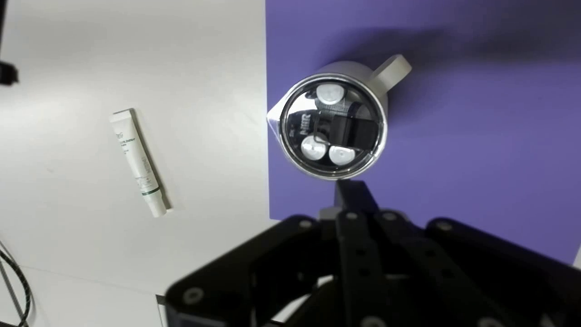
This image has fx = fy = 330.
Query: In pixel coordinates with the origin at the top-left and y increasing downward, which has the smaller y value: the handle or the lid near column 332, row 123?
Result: the handle
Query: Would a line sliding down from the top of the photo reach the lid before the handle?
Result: no
